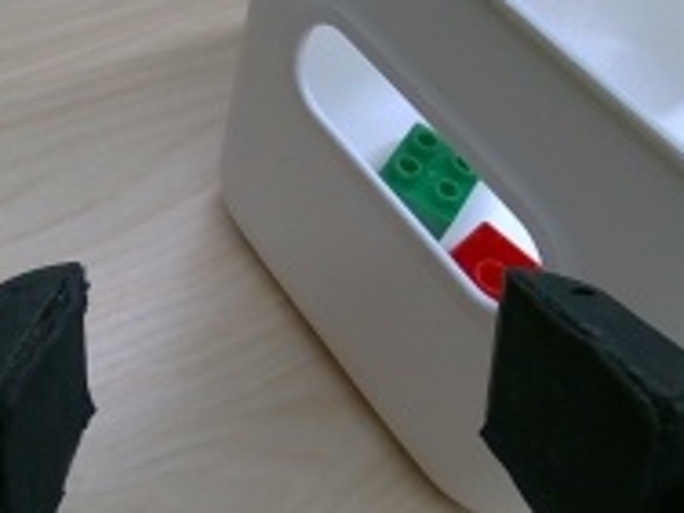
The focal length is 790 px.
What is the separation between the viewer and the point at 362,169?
20.2 cm

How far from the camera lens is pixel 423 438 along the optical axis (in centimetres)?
23.3

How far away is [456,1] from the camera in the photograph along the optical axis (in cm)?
15.8

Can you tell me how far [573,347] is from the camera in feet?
0.287

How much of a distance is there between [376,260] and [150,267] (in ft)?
0.306

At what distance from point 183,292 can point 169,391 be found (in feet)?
0.124

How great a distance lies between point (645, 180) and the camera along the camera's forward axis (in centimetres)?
14.2

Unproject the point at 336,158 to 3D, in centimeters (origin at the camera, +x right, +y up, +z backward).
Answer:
(-0.2, 2.5, -20.8)

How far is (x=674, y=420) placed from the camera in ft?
0.240

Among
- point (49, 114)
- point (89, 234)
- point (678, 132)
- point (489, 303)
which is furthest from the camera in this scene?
point (678, 132)

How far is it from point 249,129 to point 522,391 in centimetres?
16.2

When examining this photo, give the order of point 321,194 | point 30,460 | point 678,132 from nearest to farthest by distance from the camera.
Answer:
point 30,460 < point 321,194 < point 678,132

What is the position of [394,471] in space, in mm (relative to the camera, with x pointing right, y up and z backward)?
(16, -68, -251)

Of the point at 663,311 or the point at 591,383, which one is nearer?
the point at 591,383

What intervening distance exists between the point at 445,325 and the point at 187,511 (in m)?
0.093

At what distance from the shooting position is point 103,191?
0.923ft

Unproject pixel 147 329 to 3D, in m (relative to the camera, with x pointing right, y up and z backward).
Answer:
(-0.065, -0.024, -0.254)

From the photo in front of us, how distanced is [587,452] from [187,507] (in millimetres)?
165

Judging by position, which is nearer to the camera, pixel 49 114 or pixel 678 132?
pixel 49 114

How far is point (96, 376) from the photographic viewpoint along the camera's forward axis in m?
0.239

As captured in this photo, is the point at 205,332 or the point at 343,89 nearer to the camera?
the point at 205,332

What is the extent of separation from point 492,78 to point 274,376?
133 mm

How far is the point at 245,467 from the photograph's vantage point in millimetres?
237
